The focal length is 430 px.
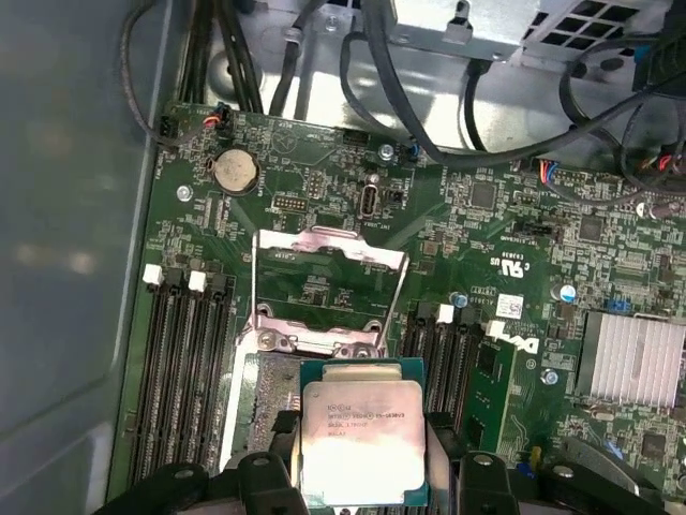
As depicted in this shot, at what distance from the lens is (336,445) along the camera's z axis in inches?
5.91

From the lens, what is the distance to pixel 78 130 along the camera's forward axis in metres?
0.15

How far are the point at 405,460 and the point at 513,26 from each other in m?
0.15

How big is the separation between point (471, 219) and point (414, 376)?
3.71 inches

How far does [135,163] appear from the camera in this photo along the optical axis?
0.19 metres

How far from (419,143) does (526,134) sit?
3.16 inches

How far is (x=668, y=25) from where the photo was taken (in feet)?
0.54

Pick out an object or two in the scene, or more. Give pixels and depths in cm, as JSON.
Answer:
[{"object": "cpu cover", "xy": [327, 239], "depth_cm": 20.8}, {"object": "finned heat sink", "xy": [635, 358], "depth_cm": 20.8}]

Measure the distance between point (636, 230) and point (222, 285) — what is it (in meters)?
0.21

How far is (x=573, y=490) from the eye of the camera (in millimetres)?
98

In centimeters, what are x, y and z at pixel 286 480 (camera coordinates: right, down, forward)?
(-1.2, 5.0, 9.8)

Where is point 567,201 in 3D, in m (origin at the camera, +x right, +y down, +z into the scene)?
(0.116, -0.031, 0.215)

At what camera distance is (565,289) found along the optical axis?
0.679 feet

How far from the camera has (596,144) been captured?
0.23 meters

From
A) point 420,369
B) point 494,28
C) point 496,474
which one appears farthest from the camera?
point 420,369

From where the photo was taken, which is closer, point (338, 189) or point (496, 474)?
point (496, 474)

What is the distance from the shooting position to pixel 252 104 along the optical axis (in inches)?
8.63

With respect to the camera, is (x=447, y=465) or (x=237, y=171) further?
(x=237, y=171)
